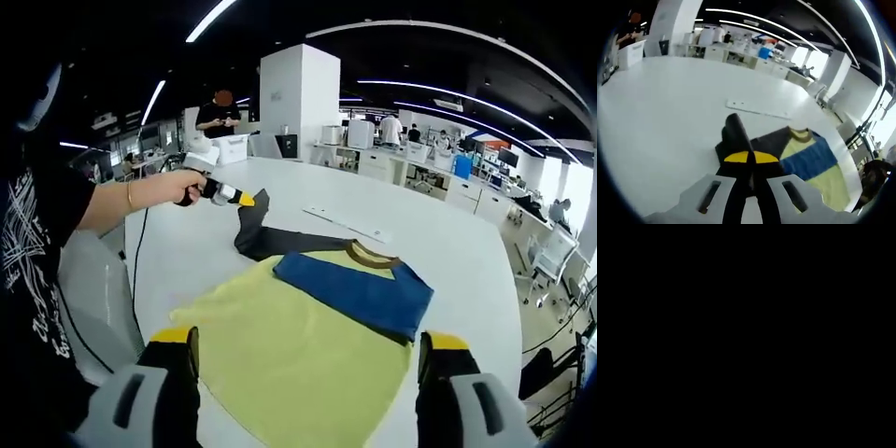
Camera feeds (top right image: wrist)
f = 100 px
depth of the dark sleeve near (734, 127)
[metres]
About 0.127 metres
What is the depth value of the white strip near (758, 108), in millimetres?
About 382 millimetres
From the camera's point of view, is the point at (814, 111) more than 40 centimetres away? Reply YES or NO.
YES
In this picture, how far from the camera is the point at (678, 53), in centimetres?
About 164.1 centimetres
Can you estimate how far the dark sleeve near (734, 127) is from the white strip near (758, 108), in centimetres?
About 26.2 centimetres
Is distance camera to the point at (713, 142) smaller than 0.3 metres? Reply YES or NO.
YES
